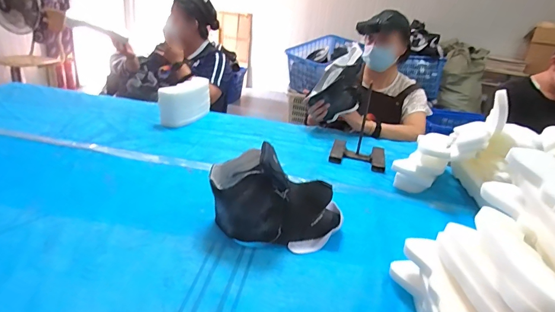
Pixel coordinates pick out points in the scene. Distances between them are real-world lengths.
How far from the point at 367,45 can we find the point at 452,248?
1034mm

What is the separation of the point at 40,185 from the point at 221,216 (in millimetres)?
427

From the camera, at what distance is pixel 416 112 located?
139.2cm

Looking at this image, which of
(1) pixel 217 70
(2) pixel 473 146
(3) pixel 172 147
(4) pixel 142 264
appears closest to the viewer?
(4) pixel 142 264

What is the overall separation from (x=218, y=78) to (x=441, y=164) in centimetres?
124.5

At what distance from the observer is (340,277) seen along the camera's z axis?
620 mm

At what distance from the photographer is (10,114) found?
1241 mm

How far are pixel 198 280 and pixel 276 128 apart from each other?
0.759 metres

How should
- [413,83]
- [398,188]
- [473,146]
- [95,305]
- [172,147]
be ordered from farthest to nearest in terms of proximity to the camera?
[413,83], [172,147], [398,188], [473,146], [95,305]

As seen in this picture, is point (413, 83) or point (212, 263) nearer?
point (212, 263)

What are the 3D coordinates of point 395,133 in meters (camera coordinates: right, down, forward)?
(0.435, -0.084, 1.310)

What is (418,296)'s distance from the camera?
0.566 m

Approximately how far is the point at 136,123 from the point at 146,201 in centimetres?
54.8

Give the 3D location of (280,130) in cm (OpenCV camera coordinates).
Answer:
(1.2, -8.9, 125.5)

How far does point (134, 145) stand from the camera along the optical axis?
1.056 meters

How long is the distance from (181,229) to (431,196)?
0.646 meters

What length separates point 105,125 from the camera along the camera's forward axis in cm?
119.2

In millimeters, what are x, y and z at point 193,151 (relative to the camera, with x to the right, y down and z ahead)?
(-249, -13, 1052)

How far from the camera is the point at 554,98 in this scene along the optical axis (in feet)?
4.580

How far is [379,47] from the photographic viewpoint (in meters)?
1.382

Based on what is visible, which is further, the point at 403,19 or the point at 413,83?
the point at 413,83

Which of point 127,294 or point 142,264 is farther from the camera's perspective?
point 142,264

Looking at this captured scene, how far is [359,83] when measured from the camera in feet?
4.816
